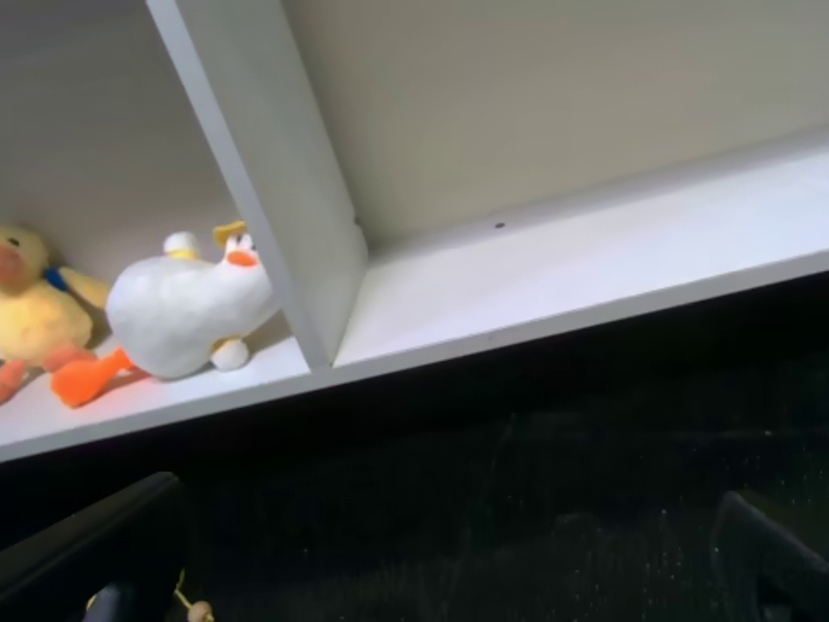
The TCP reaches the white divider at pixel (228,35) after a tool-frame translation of 124 mm to the left, 64 mm up and 251 mm forward.
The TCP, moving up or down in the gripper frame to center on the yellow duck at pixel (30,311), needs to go 118 mm down.
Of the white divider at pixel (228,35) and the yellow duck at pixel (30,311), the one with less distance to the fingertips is the white divider.
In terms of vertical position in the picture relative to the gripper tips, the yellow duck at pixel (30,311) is further up.
